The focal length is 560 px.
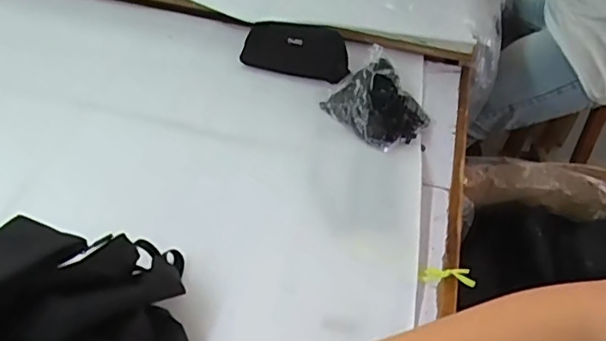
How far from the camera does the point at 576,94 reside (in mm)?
1169

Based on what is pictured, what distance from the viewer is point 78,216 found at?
0.80 metres

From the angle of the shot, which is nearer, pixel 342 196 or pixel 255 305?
pixel 255 305

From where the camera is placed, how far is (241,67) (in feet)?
3.25

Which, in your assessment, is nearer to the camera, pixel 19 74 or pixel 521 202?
pixel 19 74

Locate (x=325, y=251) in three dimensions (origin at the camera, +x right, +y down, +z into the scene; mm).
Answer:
(30, 105, 733)

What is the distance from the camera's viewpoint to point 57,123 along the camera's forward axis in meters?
0.84

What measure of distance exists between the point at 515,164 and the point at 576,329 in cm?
75.2

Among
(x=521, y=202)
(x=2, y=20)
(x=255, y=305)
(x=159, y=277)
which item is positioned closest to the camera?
(x=159, y=277)

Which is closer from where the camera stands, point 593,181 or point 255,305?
point 255,305

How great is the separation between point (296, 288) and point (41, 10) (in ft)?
2.37

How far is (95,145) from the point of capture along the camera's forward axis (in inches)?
32.44

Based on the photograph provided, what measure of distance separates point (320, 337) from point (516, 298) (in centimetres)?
30.9

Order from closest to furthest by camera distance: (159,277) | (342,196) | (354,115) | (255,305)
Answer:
(159,277) → (255,305) → (342,196) → (354,115)

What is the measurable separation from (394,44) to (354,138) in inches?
8.85

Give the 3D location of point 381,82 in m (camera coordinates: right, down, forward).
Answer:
(0.121, -0.136, 0.872)

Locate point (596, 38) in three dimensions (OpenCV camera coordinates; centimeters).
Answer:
(59.1, -26.7, 113.6)

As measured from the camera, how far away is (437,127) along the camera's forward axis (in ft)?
2.94

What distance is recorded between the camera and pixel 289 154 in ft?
2.75

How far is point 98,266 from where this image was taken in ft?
2.07

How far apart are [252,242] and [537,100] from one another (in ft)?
2.51

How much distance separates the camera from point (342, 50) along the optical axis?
3.070ft

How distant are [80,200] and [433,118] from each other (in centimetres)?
54.9
